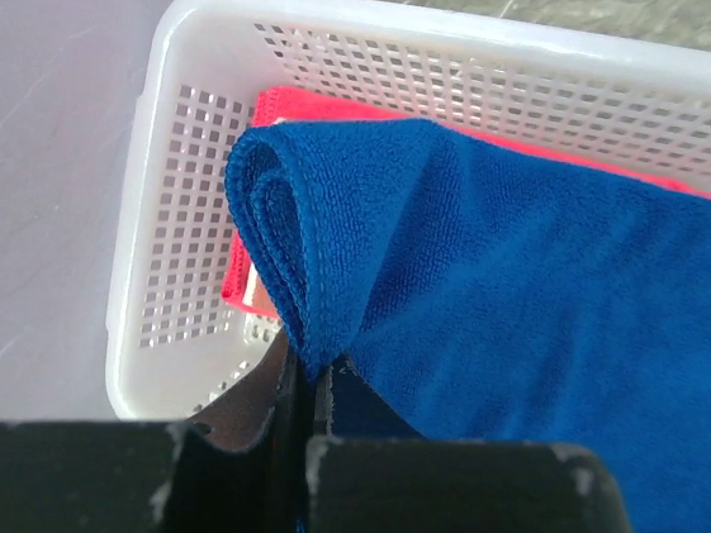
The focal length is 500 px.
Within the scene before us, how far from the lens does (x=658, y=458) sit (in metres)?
0.200

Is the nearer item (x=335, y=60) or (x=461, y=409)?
(x=461, y=409)

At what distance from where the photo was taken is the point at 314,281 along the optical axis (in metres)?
0.111

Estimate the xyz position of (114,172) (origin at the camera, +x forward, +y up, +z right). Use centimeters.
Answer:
(27.0, 5.2, -13.4)

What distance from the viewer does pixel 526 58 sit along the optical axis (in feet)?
0.710

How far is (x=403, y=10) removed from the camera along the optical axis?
0.224 m

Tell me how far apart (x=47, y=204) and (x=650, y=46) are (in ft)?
0.906

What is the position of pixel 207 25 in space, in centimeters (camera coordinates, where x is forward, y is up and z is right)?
(25.6, 12.5, -7.7)

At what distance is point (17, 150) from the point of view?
214mm

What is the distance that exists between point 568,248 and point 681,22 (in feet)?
0.605

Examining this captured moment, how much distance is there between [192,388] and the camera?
0.330 m

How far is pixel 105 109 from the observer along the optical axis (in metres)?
0.252

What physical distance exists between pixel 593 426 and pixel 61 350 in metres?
0.274

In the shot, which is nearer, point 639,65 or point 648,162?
point 639,65

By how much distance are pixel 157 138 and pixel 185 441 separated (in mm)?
267

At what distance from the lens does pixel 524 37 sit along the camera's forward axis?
212 millimetres

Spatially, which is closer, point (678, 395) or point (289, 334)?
point (289, 334)
